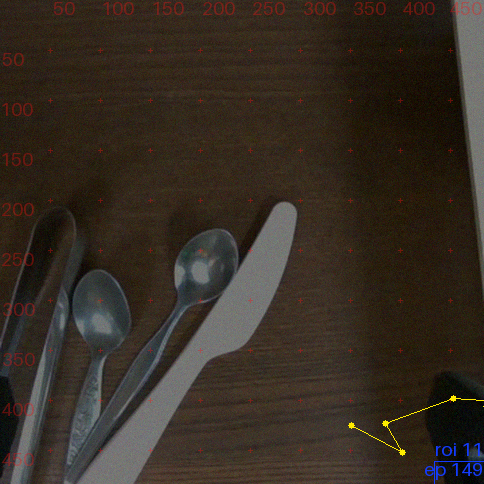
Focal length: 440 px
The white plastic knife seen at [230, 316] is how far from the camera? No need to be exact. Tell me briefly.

21cm.

